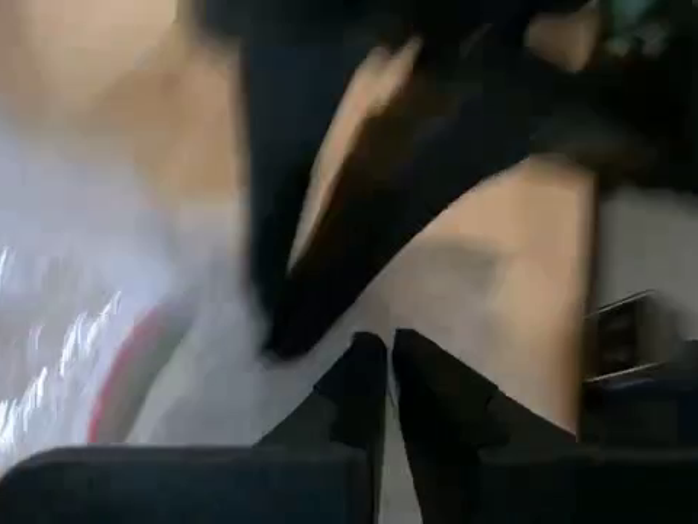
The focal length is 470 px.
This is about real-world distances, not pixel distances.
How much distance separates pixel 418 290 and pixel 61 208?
18.9 cm

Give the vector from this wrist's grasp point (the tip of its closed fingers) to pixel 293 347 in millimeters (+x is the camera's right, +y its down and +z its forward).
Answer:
(-28, 8, 48)

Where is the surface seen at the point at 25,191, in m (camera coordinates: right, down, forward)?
(-0.156, -0.034, 0.225)

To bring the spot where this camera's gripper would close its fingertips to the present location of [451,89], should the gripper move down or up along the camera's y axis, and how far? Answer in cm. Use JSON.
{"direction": "up", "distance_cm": 4.8}

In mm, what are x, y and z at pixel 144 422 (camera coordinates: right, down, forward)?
(-86, 68, 196)

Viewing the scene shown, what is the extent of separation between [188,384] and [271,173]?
131 millimetres

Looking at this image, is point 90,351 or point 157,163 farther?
point 157,163

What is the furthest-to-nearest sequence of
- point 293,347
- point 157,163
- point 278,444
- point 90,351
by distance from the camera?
1. point 157,163
2. point 90,351
3. point 293,347
4. point 278,444

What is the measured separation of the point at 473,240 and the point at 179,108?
19.5cm

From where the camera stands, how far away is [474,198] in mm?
317

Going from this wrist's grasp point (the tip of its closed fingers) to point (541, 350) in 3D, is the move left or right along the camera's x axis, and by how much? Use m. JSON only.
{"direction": "right", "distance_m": 0.104}

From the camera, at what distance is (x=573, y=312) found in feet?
0.981

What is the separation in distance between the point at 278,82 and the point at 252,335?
151mm

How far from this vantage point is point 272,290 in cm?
14.7

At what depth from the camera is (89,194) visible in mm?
234

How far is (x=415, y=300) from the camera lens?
0.266m

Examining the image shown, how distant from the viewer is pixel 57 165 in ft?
0.774

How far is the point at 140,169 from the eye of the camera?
0.819ft

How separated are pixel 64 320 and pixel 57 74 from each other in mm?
145

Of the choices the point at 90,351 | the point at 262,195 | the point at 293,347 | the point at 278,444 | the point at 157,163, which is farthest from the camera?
the point at 157,163

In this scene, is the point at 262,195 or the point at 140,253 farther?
the point at 140,253

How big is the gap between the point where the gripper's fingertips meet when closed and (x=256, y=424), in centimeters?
12.5

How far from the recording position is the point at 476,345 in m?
0.265

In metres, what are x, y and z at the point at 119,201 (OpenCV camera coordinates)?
(-0.116, -0.031, 0.238)

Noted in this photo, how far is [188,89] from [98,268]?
0.126 metres

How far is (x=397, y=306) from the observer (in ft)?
0.854

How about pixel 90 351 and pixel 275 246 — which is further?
pixel 90 351
